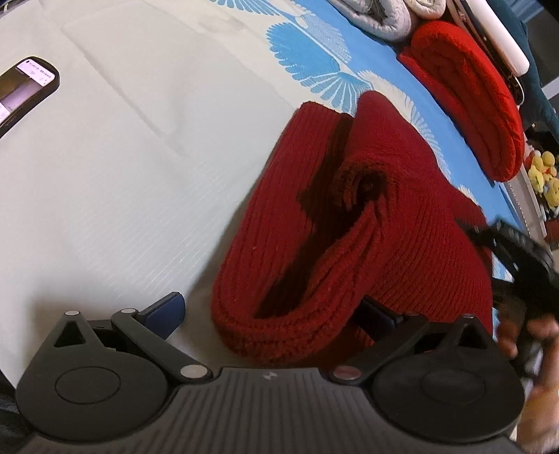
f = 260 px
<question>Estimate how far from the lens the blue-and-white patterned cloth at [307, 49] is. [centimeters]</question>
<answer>Roughly 33.8 cm</answer>
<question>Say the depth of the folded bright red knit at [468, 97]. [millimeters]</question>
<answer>Roughly 548 mm</answer>
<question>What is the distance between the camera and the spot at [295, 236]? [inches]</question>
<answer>Roughly 6.5 in</answer>
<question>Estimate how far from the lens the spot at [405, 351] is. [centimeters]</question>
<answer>Roughly 7.1 cm</answer>
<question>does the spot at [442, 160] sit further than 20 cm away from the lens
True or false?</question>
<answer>True</answer>
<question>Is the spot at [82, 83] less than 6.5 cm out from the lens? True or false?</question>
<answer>False</answer>
